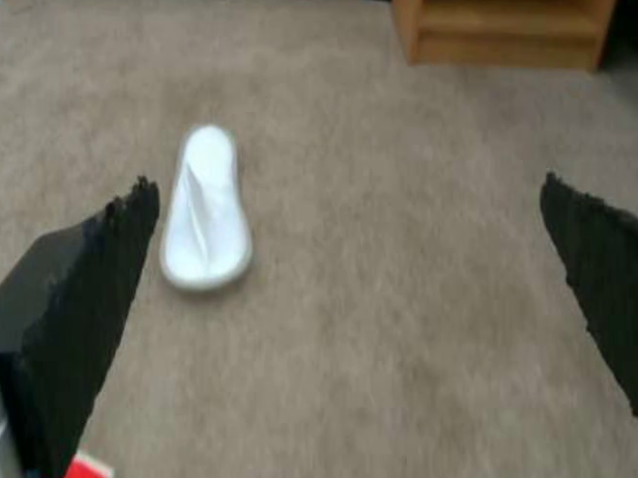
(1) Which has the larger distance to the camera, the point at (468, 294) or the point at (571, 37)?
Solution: point at (571, 37)
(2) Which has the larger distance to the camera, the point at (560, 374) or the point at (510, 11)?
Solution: point at (510, 11)
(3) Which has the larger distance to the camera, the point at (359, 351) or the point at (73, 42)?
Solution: point at (73, 42)
